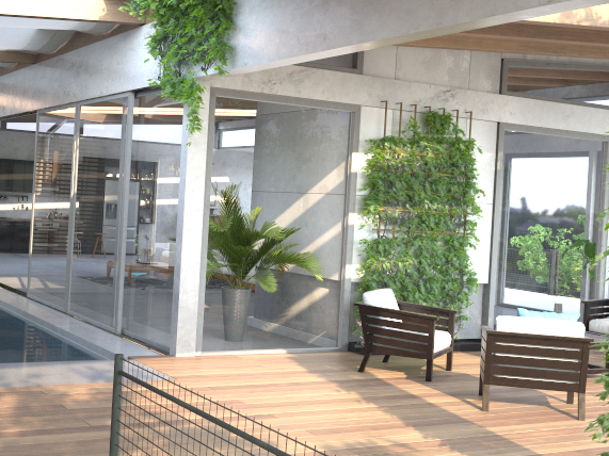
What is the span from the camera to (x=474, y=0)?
5.73 metres

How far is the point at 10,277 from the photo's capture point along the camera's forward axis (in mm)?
16474

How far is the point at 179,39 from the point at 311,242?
2526 mm

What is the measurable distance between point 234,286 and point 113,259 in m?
1.90

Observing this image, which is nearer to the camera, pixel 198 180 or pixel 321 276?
pixel 198 180

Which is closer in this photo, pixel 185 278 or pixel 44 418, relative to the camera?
pixel 44 418

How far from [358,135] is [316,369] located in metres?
2.67

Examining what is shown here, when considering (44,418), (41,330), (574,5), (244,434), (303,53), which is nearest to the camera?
(244,434)

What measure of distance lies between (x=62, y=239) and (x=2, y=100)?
4063mm

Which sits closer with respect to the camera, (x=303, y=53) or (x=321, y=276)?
(x=303, y=53)

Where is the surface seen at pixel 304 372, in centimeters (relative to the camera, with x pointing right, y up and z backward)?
(0, -133, -877)

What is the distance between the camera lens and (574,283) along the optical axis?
12.1 meters

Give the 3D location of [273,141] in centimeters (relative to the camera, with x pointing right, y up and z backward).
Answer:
(-32, 89, -968)

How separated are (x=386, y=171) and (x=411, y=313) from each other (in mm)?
2021

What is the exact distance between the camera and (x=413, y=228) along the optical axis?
10317 millimetres

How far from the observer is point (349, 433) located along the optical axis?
653cm

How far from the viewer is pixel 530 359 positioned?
24.7 ft

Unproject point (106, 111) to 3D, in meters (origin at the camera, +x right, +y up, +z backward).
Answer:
(-2.36, 1.39, -11.11)

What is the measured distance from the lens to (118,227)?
10.6 m

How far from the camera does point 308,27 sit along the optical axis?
24.0 ft

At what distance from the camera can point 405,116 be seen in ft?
34.6

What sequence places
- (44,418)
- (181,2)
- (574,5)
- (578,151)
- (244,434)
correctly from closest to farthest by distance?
(244,434), (574,5), (44,418), (181,2), (578,151)

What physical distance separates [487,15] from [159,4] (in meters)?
4.72
